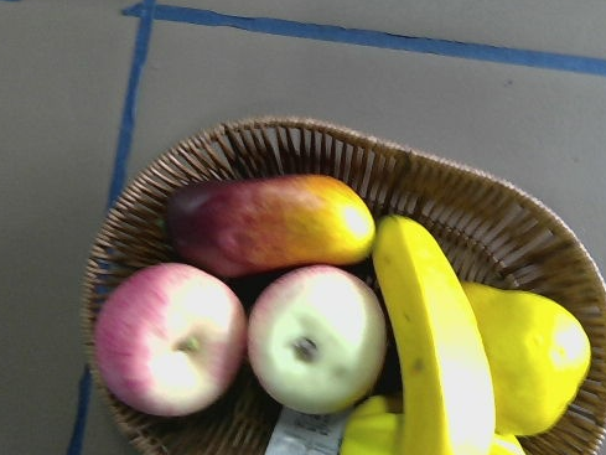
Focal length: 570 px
Measure how far the point at (337, 295) and the point at (340, 89) are from each other. Use centimeters.
Answer: They're about 14.6 centimeters apart.
Measure how far the point at (599, 52) and the point at (278, 363) are from each other. Use centimeters.
Answer: They're about 27.5 centimeters apart.
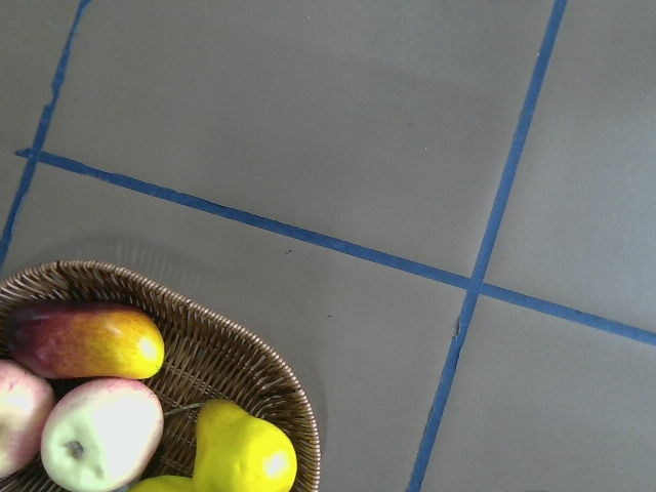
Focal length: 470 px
Measure how far the point at (97, 106) and the point at (271, 201) are from each other. Use centimeters.
Answer: They're about 17.6 centimeters apart.
Measure how far the point at (305, 447) and the point at (101, 114) are from each other. Use centimeters.
Answer: They're about 32.9 centimeters apart.
